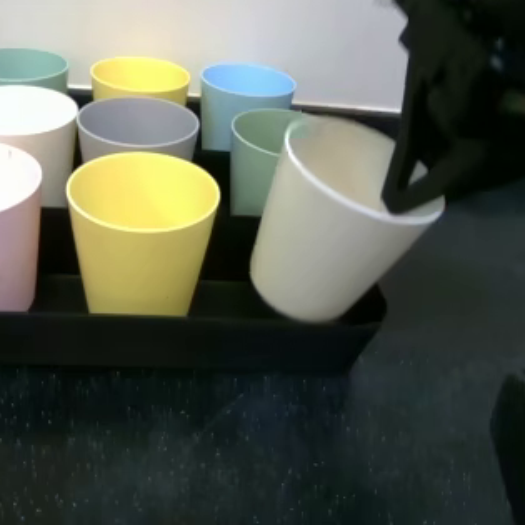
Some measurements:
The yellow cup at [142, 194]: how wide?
6.5 cm
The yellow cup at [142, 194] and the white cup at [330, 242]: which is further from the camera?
the yellow cup
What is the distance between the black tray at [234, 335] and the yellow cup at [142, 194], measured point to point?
9.7 cm
